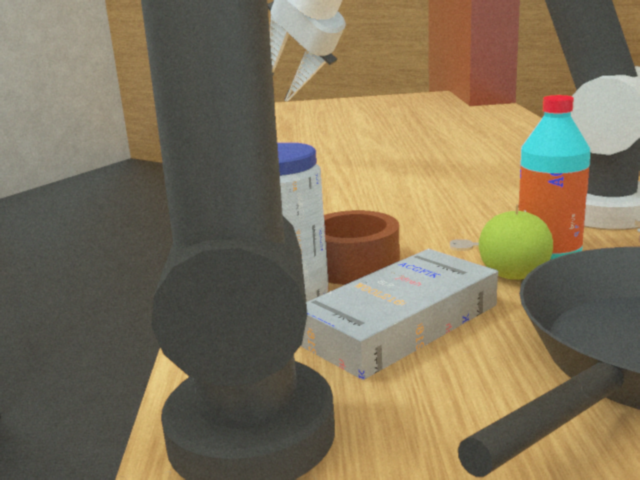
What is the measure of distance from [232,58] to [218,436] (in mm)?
239

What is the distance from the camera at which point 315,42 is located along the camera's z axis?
98.4 cm

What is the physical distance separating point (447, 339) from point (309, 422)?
0.202 m

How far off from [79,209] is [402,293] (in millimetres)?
3246

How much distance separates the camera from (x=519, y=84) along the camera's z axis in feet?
9.545

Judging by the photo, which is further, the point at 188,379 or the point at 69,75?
the point at 69,75

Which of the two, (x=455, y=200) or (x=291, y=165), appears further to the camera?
(x=455, y=200)

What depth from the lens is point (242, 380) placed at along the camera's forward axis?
0.430 m

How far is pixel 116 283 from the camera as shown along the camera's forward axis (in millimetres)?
2685

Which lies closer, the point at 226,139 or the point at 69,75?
the point at 226,139

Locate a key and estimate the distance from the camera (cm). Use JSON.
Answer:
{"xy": [462, 245], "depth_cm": 81.1}

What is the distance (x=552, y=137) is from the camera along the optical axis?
71.2cm

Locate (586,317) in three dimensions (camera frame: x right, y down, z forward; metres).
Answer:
(0.242, 0.070, 0.634)

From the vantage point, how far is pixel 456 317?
0.633 metres

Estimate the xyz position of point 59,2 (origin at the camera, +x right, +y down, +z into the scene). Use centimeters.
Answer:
(-147.9, -134.8, 395.9)

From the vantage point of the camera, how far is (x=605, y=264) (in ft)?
2.200

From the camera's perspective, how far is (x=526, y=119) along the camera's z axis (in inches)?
55.96

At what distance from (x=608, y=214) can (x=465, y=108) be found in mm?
782
